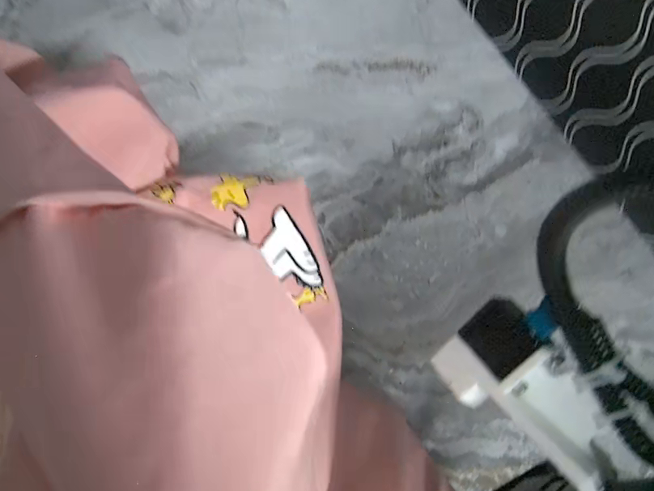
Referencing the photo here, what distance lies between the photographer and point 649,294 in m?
0.538

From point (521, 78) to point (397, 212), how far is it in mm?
255

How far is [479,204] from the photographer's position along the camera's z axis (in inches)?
19.73

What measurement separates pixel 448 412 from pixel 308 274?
0.535 ft

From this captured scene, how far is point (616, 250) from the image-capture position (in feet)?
1.782

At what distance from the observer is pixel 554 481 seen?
10.11 inches

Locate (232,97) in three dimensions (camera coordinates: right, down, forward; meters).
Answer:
(-0.081, -0.112, 0.447)

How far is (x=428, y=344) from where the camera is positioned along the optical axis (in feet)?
1.414

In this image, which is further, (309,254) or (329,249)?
(329,249)

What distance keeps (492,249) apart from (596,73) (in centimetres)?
21.3

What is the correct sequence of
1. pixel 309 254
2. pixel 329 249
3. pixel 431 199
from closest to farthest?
pixel 309 254, pixel 329 249, pixel 431 199

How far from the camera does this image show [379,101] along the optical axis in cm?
50.3

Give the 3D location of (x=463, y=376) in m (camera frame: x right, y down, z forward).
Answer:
(0.063, 0.060, 0.274)

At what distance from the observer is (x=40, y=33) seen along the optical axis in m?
0.402

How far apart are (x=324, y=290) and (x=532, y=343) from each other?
11.8 centimetres

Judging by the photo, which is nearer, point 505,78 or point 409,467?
point 409,467

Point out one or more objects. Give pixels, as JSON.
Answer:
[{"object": "pink fabric", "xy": [122, 382]}]

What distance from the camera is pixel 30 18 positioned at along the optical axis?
15.87 inches
